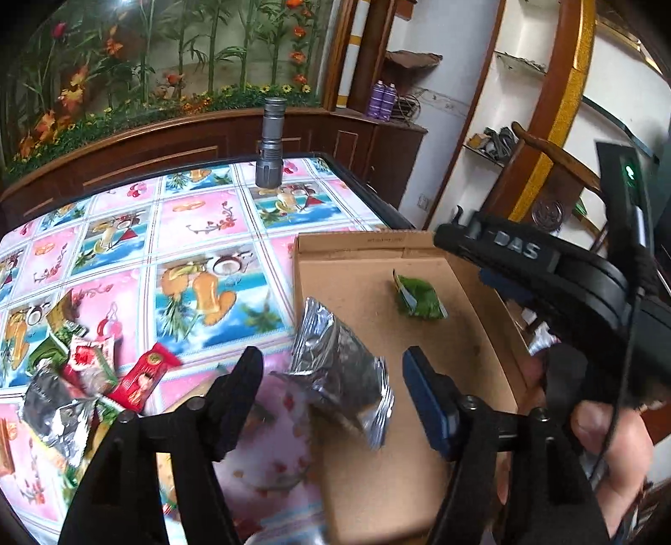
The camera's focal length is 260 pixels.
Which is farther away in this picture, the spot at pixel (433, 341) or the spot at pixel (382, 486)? Farther: the spot at pixel (433, 341)
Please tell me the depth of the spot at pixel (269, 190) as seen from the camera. 408 mm or so.
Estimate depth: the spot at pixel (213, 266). It's roughly 271 mm from the lens.
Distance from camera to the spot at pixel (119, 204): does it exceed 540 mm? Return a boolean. false
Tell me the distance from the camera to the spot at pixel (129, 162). 777 mm.
